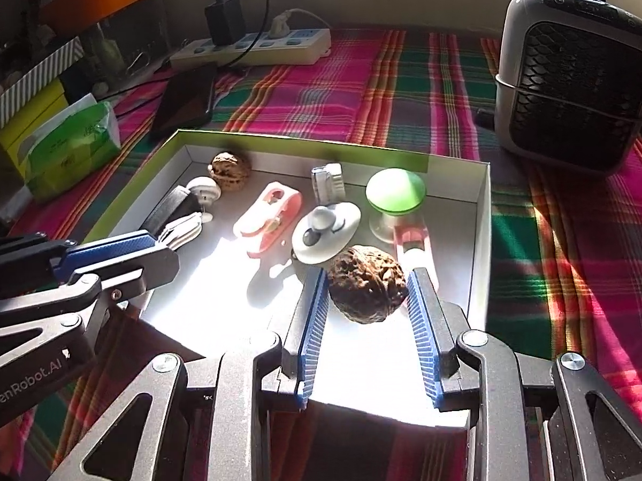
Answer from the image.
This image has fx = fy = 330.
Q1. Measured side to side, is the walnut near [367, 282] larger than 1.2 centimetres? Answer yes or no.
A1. yes

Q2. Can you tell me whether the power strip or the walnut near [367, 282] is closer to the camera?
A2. the walnut

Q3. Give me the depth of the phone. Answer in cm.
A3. roughly 32.9 centimetres

